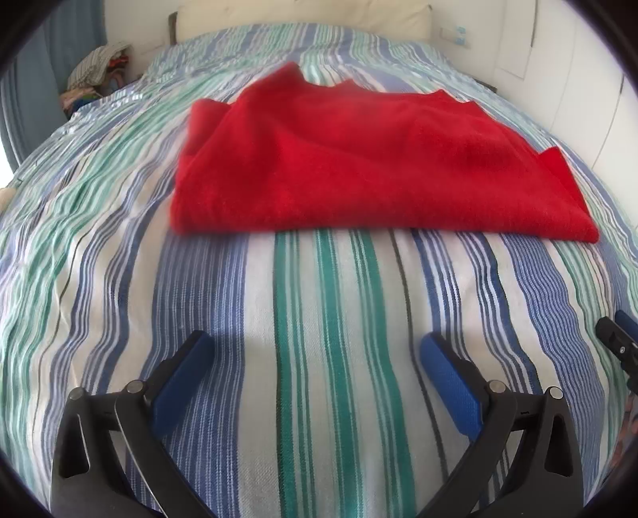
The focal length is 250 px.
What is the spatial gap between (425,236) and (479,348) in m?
0.063

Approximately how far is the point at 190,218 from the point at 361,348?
0.351ft

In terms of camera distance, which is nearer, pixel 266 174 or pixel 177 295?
pixel 177 295

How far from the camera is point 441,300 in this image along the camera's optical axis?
98 mm

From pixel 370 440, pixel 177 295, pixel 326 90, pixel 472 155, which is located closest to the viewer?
pixel 370 440

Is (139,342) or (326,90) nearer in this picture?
(139,342)

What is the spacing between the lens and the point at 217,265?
11.1 centimetres

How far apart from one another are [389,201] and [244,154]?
0.093 metres

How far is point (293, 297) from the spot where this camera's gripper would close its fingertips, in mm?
38

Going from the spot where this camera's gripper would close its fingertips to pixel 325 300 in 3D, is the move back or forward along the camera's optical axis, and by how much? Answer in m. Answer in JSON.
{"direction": "back", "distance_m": 0.032}

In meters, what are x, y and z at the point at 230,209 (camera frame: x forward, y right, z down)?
(0.125, -0.045, -0.030)

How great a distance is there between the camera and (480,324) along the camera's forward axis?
0.299ft

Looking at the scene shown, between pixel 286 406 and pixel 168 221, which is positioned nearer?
pixel 286 406

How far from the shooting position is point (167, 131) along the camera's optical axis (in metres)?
0.208

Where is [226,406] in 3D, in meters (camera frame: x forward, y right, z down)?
(0.075, -0.032, 0.051)

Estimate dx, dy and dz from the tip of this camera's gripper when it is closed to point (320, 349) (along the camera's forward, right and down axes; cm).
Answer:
(-4.3, 0.3, -0.4)

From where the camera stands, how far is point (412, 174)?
5.45 inches

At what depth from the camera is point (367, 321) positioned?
0.093 metres

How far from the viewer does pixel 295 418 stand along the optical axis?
0.073m

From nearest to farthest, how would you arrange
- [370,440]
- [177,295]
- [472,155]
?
[370,440]
[177,295]
[472,155]

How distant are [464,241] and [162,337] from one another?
0.513 feet

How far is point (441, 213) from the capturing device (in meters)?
0.122

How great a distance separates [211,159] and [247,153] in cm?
2.3

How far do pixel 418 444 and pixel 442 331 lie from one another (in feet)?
0.156

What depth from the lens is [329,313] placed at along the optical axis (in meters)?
0.095

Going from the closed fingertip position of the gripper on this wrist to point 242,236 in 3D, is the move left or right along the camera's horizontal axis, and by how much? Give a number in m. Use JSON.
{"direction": "left", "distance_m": 0.036}

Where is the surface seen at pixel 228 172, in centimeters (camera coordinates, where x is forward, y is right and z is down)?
(13.3, -5.0, -5.5)
